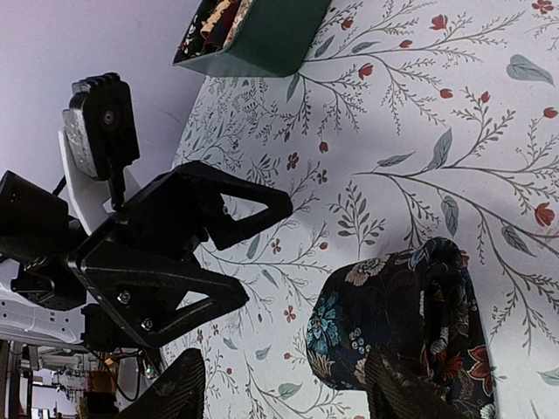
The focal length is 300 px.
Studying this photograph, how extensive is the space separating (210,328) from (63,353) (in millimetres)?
1258

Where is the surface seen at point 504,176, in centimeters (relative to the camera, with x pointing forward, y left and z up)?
(12.7, -11.9, 1.6)

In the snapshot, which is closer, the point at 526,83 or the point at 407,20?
the point at 526,83

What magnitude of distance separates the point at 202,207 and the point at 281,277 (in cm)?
9.7

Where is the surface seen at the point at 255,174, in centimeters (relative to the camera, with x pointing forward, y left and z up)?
(32.0, 2.7, 3.6)

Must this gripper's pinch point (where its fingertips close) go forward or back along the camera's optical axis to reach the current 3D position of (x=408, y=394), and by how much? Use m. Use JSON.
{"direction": "back", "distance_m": 0.033}

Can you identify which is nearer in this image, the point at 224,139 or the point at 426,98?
the point at 426,98

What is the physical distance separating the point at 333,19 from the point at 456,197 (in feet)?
0.765

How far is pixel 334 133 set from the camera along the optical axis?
23.7 centimetres

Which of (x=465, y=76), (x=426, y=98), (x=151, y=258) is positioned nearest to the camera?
(x=151, y=258)

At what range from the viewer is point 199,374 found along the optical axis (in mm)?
87

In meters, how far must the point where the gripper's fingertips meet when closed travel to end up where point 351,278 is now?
0.055

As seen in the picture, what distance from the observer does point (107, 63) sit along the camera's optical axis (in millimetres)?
500

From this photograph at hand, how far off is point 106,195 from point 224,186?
3.02 inches

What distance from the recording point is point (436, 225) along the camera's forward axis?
15.5 centimetres

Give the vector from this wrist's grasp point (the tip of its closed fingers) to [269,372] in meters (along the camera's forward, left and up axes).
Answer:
(0.144, 0.011, -0.094)

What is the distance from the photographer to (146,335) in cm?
14.0

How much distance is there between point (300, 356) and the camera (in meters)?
0.214

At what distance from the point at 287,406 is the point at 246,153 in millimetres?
272

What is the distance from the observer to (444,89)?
16.4 cm

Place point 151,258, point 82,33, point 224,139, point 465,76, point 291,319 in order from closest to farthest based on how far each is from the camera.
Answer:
point 151,258 < point 465,76 < point 291,319 < point 224,139 < point 82,33

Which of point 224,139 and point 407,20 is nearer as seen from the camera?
point 407,20

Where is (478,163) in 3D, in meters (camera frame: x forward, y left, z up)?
(0.141, -0.111, 0.025)

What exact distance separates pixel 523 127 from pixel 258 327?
0.851 feet

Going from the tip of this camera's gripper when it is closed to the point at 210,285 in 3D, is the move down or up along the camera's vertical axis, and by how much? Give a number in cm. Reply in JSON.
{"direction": "up", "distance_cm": 2.0}

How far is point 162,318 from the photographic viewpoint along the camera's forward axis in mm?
145

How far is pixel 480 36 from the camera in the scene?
14.3 centimetres
